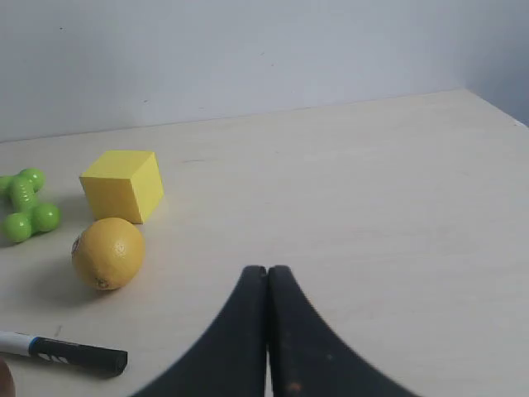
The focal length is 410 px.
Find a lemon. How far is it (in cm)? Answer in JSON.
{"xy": [108, 252], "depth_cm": 33.7}
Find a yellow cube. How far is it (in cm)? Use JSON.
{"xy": [122, 184], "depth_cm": 42.4}
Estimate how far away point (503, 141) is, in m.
0.543
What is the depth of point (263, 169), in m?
0.525
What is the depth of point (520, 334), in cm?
30.3
